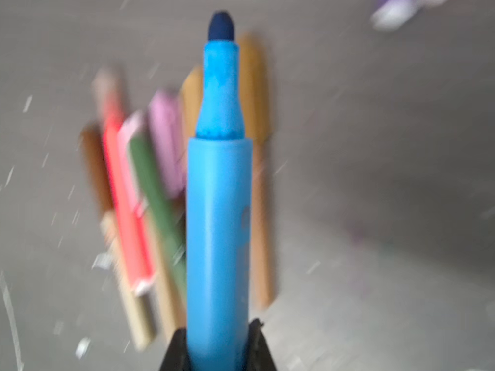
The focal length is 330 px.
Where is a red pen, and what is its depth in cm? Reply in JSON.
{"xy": [107, 90], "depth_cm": 23.2}
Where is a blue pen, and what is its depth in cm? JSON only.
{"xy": [219, 147], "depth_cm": 6.8}
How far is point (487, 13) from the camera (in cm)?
14.7
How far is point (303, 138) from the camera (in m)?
0.177
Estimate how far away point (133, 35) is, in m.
0.225
